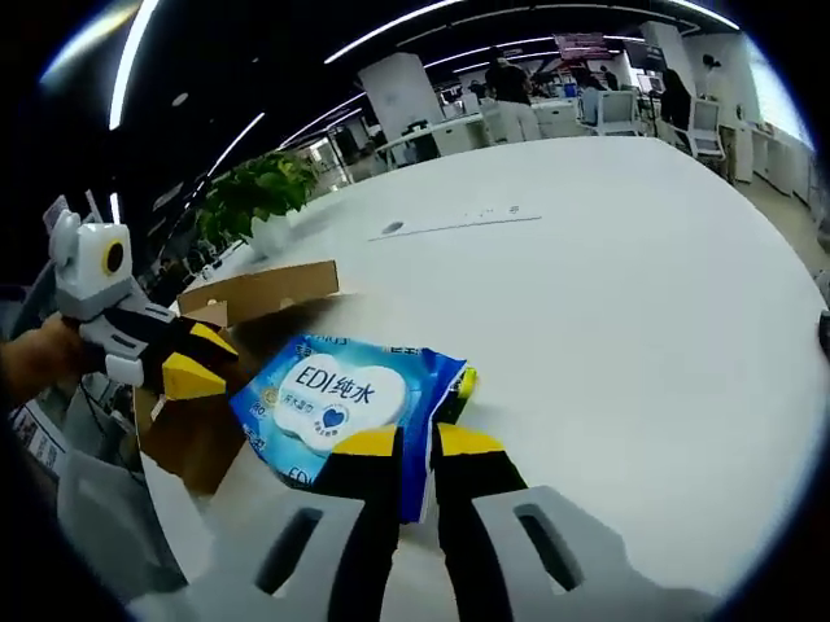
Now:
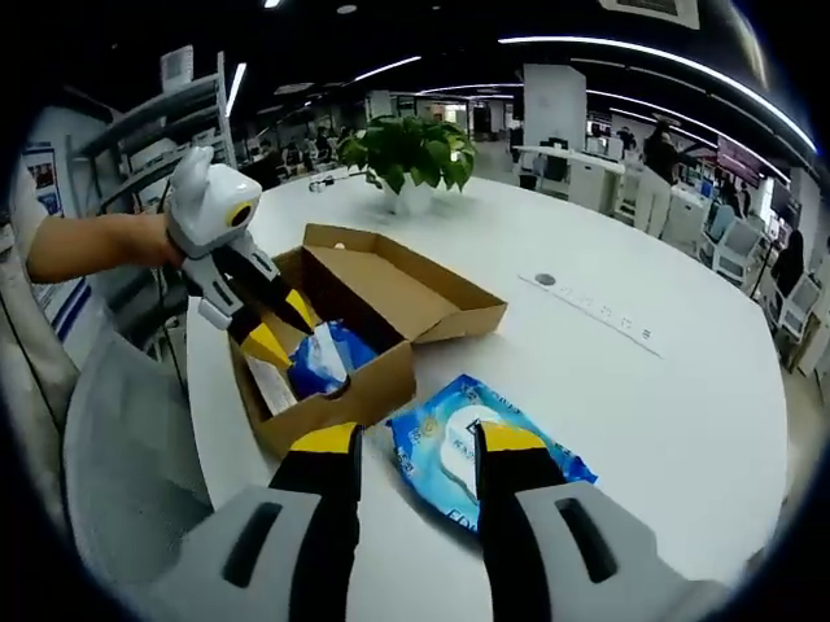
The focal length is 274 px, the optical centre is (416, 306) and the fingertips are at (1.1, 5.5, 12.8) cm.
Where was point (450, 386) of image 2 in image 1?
[283, 353]
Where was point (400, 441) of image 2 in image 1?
[242, 420]
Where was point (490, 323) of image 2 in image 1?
[326, 284]
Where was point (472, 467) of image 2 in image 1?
[303, 414]
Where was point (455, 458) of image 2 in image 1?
[287, 413]
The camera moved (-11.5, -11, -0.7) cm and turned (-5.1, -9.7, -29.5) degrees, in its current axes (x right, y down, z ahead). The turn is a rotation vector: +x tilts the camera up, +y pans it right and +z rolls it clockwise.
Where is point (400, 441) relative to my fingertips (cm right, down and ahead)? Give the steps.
Match in image 1: (242, 420)
Lens distortion: too large to triangulate
Depth by eye ≈ 20.6 cm
Right of the camera ≈ -1.3 cm
Down from the camera ≈ 11.1 cm
Offset = (right, down, depth) − fingertips = (-1.3, 11.1, 20.6) − (1.1, 5.5, 12.8) = (-2.4, 5.6, 7.8) cm
Between the fingers? no
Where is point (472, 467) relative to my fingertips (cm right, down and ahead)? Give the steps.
Match in image 1: (303, 414)
Lens distortion: too large to triangulate
Depth by eye ≈ 18.7 cm
Right of the camera ≈ 4.5 cm
Down from the camera ≈ 12.8 cm
Offset = (right, down, depth) − fingertips = (4.5, 12.8, 18.7) − (1.1, 5.5, 12.8) = (3.4, 7.3, 5.9) cm
Between the fingers? no
